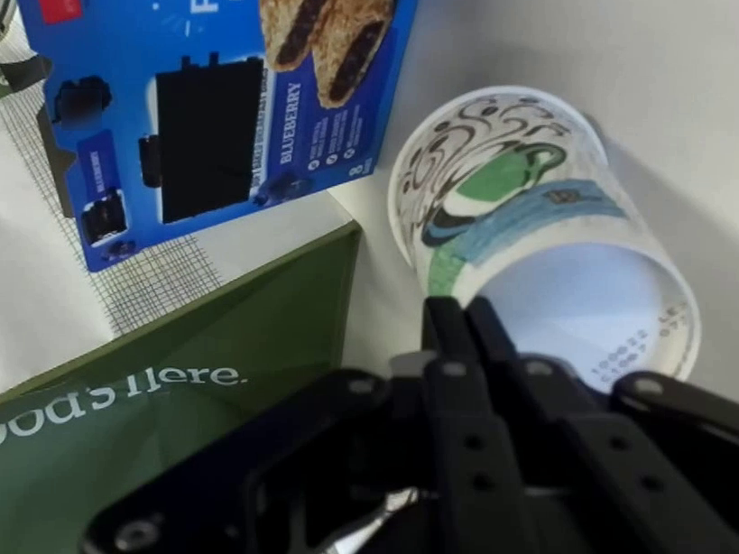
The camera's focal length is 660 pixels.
the spot at (158, 201) distance from viewpoint = 312 mm.
the spot at (290, 55) distance from viewpoint = 294 mm.
the spot at (260, 365) distance from viewpoint = 495 mm.
the spot at (229, 345) distance from viewpoint = 451 mm.
the spot at (531, 521) distance from viewpoint = 81 mm.
the spot at (534, 172) distance from viewpoint = 182 mm.
dist the spot at (229, 345) to the spot at (531, 521) = 388 mm.
distance from camera to the spot at (556, 494) = 99 mm.
